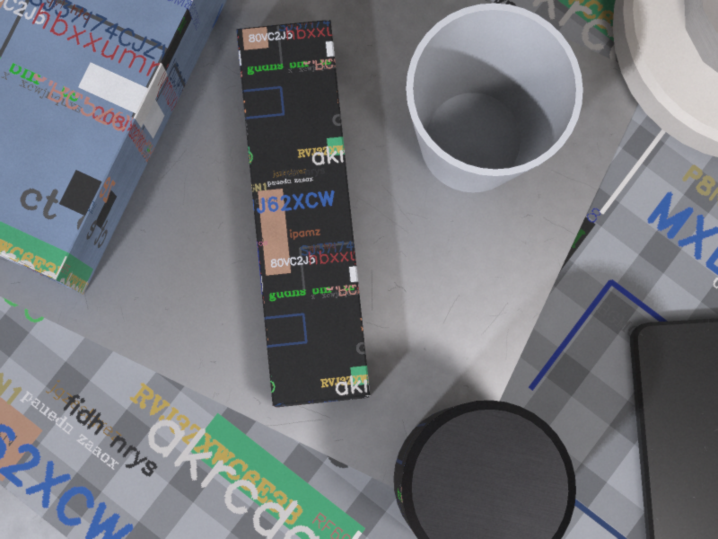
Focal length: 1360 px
> What does the box @ <302, 214> measure across? Reply in plain English.
The physical width of the box @ <302, 214> comes out to 46 mm.
> Okay, the cup versus the can: which one's closer to the camera? Reply in plain English.
From the camera's viewpoint, the closer of the cup and the can is the can.
> Along its longest axis, how long is the box @ <302, 214>? Reply in plain English.
The overall length of the box @ <302, 214> works out to 186 mm.
> depth from camera for the box @ <302, 214>
Reply in plain English.
From the look of it, the box @ <302, 214> is 657 mm from the camera.
